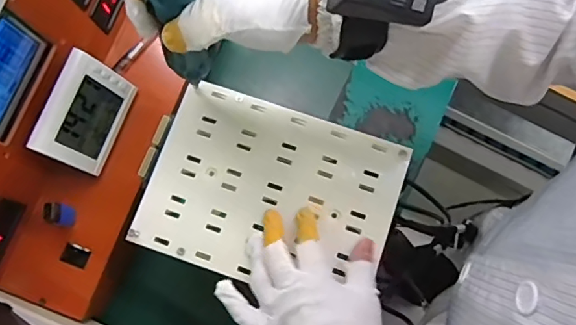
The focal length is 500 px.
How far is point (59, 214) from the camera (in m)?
0.52
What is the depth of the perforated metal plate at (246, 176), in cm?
49.0
